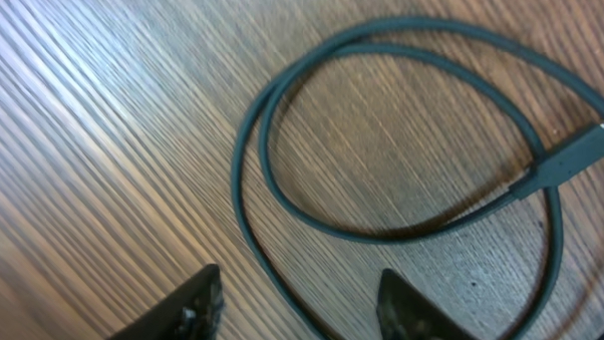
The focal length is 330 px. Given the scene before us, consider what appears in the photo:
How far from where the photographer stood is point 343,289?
15.8cm

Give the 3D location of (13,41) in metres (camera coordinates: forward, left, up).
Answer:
(0.136, 0.121, 0.054)

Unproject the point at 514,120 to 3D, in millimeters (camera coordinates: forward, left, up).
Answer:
(120, -79, 18)

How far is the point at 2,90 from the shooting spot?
14.5cm

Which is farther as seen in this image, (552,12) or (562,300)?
(562,300)

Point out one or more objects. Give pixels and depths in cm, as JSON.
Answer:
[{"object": "plug", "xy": [574, 158], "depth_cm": 11.7}]

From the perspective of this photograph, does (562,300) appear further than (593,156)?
Yes

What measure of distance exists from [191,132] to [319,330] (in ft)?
0.385

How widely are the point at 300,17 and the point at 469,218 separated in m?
0.104

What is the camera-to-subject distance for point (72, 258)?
175mm

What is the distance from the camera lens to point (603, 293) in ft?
0.460

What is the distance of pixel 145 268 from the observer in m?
0.170

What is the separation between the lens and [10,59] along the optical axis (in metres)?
0.139

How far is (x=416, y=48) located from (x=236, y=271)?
0.128 meters

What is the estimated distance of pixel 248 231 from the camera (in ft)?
0.493

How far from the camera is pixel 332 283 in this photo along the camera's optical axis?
0.157 metres

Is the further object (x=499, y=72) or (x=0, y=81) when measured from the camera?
(x=0, y=81)

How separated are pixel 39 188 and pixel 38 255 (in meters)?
0.043
